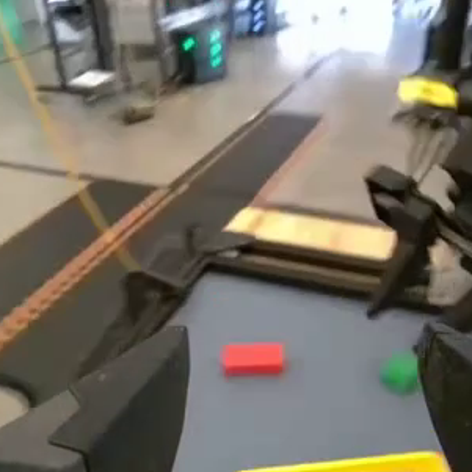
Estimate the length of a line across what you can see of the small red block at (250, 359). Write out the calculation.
Physical size: about 6.4 cm
Edges: (221, 359), (284, 359)
Size in pixels = 284 - 221 = 63 px
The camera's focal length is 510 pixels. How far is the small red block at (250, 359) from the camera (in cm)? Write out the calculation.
Distance = focal length * physical size / size in pixels = 510 * 6.4 / 63 = 51.8 cm
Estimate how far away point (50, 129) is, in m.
3.680
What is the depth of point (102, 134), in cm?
358.4
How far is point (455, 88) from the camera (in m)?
0.874
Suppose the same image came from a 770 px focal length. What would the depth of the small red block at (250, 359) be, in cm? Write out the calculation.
Distance = focal length * physical size / size in pixels = 770 * 6.4 / 63 = 78.2 cm
